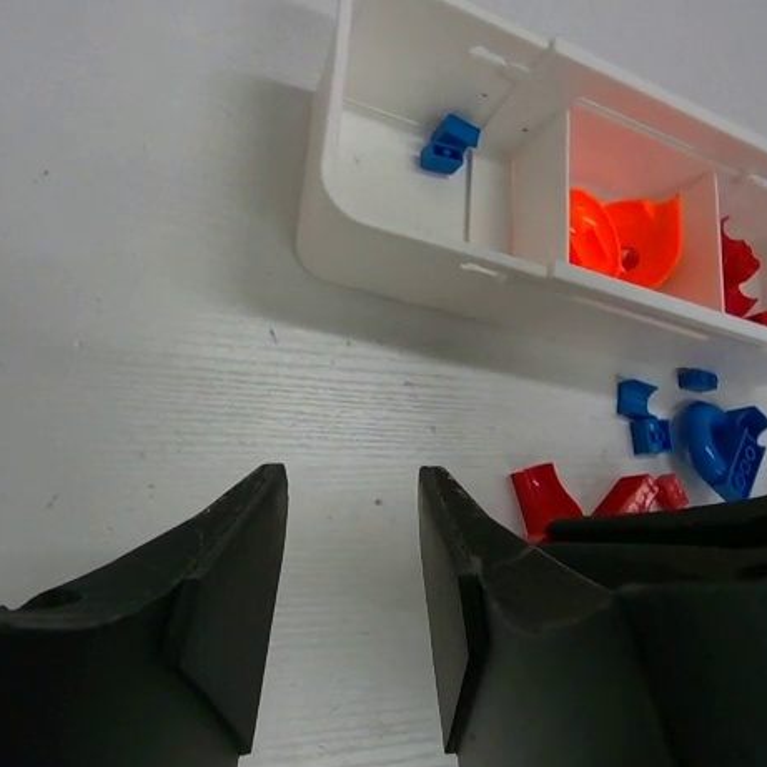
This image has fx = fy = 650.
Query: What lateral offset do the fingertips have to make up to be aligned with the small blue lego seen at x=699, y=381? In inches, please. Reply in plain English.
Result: Centering the tool tip on the small blue lego seen at x=699, y=381 calls for a sideways translation of 6.3 in to the right.
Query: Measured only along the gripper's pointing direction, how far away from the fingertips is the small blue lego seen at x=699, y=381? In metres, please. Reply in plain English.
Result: To be level with the small blue lego seen at x=699, y=381, the gripper must still advance 0.127 m.
